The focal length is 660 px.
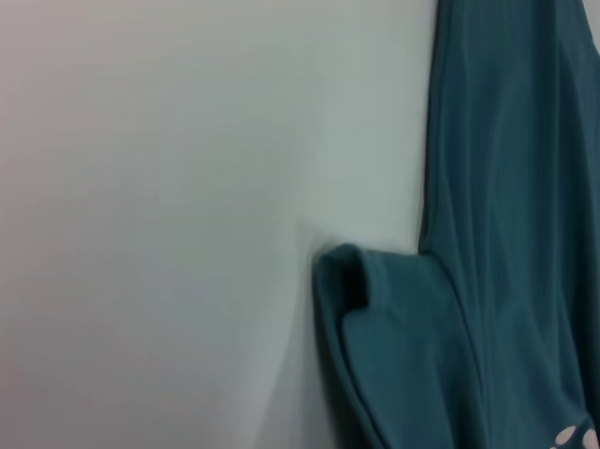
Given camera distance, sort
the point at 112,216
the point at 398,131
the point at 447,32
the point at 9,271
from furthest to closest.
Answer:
the point at 447,32
the point at 398,131
the point at 112,216
the point at 9,271

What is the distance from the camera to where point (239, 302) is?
0.542ft

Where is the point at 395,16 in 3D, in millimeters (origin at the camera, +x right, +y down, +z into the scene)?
(38, -83, 267)

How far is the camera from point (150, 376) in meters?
0.14

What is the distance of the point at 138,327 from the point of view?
13.7 centimetres

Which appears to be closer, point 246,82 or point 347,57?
point 246,82

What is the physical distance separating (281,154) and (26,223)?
84 millimetres

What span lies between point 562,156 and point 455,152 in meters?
0.20

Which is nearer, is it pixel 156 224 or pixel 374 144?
pixel 156 224

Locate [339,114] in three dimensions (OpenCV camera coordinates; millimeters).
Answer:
(13, -36, 219)

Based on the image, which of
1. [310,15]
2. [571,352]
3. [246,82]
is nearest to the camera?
[246,82]

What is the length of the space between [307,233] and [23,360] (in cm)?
9.7

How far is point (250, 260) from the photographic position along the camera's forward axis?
0.17 m

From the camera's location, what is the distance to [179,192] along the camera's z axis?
0.15m

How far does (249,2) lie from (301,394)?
0.11 metres

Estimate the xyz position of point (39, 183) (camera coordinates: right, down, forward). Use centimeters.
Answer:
(-4.8, -0.8, 12.3)

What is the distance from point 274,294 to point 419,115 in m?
0.13

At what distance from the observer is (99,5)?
0.14m

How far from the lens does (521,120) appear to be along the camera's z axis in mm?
401

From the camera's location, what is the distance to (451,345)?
265 millimetres

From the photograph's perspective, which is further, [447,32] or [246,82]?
[447,32]

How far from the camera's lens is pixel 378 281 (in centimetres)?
22.2

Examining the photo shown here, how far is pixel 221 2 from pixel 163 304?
0.268 ft
